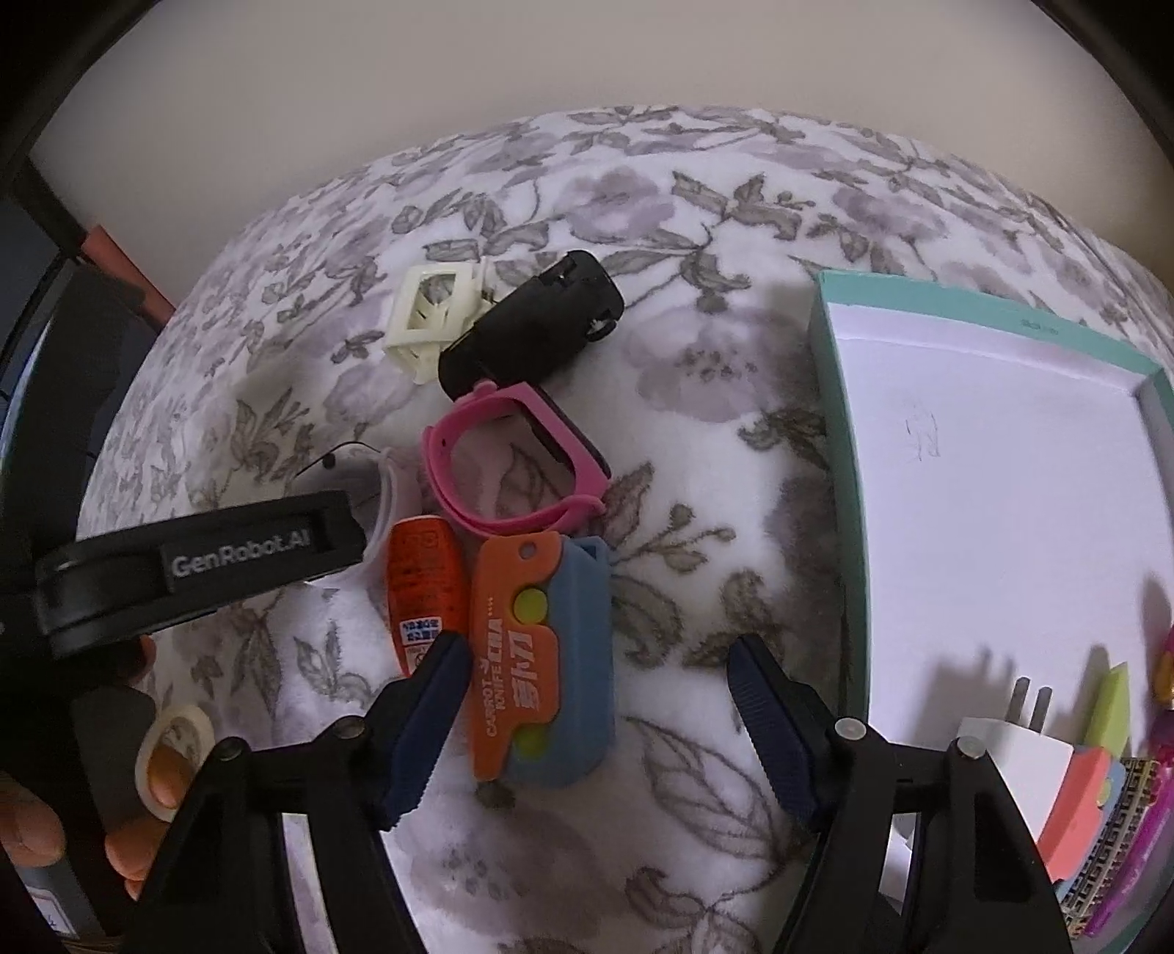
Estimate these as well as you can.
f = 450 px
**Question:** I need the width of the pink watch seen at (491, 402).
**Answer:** 5cm

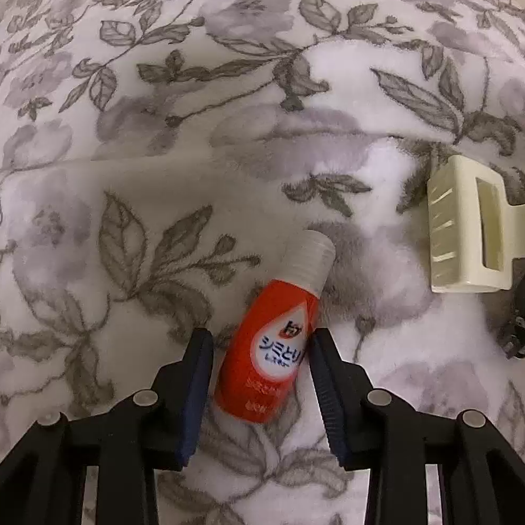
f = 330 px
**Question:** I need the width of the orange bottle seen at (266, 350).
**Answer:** 2cm

